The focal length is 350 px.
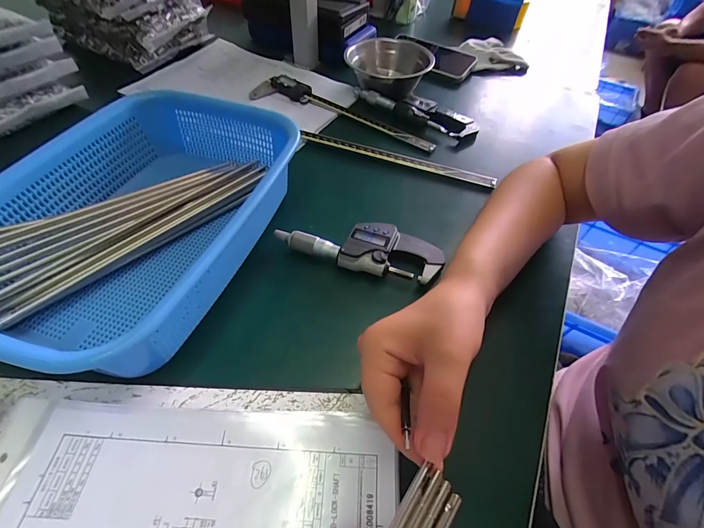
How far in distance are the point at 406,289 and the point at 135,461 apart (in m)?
0.225

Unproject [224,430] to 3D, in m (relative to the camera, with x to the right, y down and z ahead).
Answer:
(-0.079, 0.104, 0.216)

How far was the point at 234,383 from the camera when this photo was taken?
25.9 cm

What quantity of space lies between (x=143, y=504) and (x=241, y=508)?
54 mm

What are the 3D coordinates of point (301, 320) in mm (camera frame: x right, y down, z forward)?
(-43, 49, 301)

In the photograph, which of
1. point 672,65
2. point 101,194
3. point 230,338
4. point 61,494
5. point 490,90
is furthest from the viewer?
point 672,65

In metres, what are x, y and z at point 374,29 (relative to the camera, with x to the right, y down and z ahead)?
(0.037, -0.385, 0.572)

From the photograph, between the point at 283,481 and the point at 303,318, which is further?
the point at 303,318

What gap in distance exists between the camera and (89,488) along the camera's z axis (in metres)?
0.197

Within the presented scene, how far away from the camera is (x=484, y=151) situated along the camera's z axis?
1.504 feet

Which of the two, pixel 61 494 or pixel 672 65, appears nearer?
pixel 61 494

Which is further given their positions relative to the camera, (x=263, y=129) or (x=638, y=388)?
(x=263, y=129)

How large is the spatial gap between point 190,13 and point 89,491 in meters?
0.634

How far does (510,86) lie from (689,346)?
0.492 m

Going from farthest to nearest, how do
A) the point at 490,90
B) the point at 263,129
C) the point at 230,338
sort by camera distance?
1. the point at 490,90
2. the point at 263,129
3. the point at 230,338

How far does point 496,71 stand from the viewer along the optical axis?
577mm

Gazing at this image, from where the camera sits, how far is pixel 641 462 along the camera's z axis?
20.5cm

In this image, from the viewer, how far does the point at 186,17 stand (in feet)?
1.736

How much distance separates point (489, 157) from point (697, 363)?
32.9 cm

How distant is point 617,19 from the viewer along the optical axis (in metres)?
1.811

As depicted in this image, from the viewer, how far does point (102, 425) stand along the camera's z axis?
0.215 m

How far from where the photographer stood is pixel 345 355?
0.908 feet

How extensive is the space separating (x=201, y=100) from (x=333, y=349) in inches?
11.31
